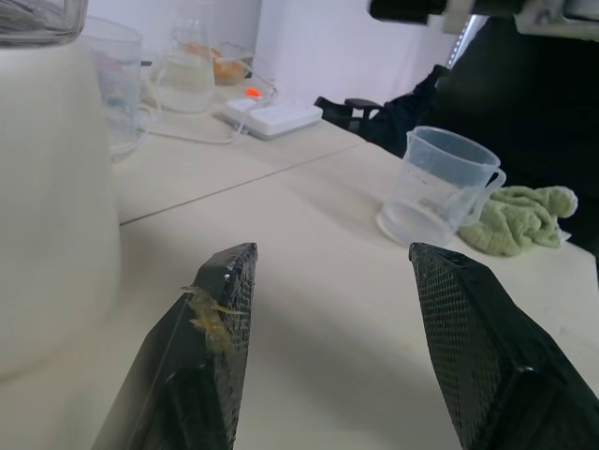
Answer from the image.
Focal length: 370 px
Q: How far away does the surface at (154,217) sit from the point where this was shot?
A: about 305 millimetres
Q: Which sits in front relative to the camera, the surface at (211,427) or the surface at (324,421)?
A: the surface at (211,427)
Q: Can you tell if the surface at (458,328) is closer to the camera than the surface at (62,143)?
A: yes
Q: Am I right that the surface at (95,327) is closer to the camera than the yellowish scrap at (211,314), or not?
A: no
